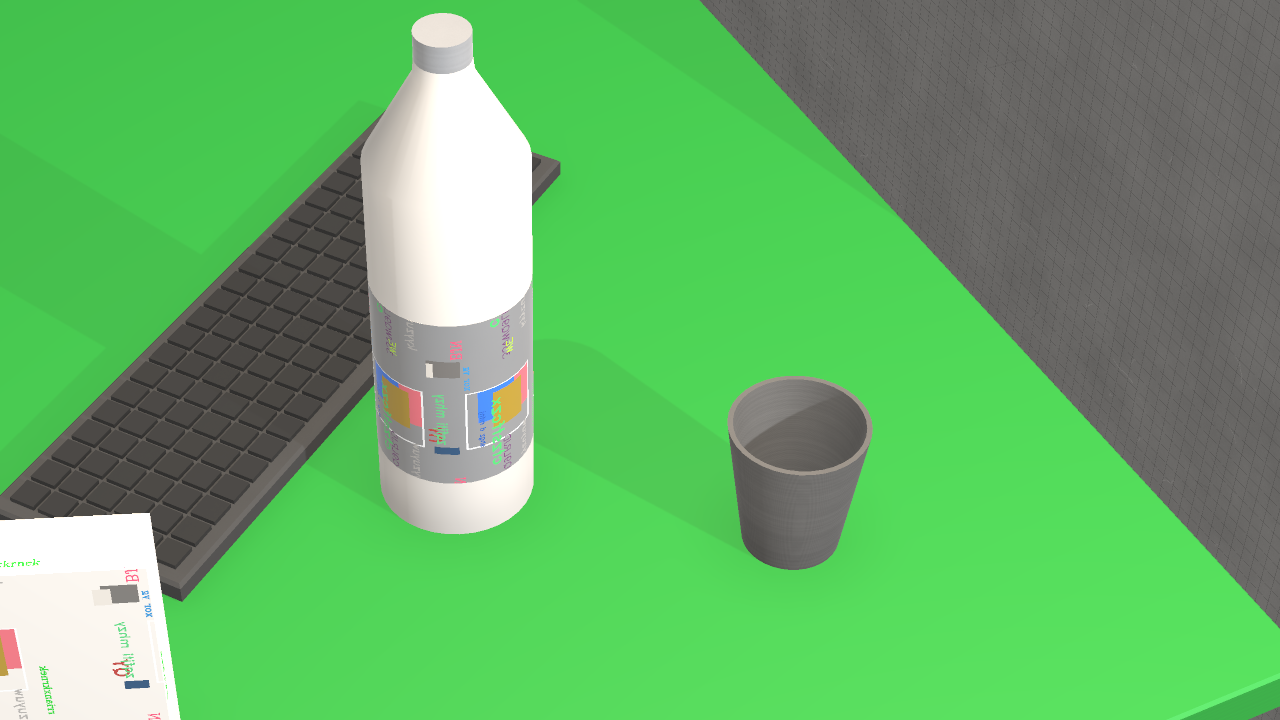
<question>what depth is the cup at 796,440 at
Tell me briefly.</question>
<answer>Estimated at 1.44 meters.</answer>
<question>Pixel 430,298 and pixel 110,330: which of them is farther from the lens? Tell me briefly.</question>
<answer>My answer is pixel 110,330.</answer>
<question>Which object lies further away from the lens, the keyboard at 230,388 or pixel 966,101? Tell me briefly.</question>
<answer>Pixel 966,101 is further.</answer>
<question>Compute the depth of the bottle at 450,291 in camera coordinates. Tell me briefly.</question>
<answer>Around 1.32 meters.</answer>
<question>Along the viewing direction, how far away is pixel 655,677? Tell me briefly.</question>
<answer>Pixel 655,677 sits about 1.36 meters away.</answer>
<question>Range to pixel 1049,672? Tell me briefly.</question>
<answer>Around 1.37 meters.</answer>
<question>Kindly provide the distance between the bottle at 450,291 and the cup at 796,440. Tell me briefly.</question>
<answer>I get 0.23 meters.</answer>
